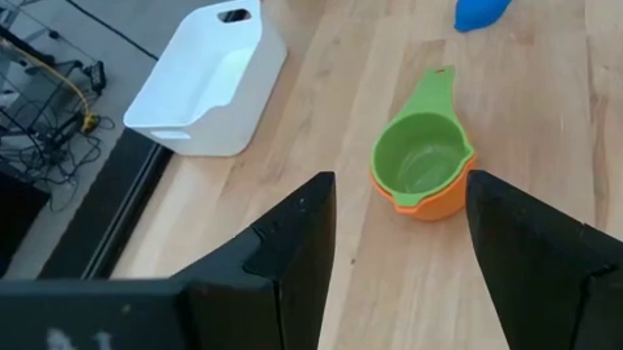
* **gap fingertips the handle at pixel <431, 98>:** 10.3 in
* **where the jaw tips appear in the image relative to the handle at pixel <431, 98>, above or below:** below
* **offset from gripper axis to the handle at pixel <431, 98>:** 1.9 in right; 2.0 in down
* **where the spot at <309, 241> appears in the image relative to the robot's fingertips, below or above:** below
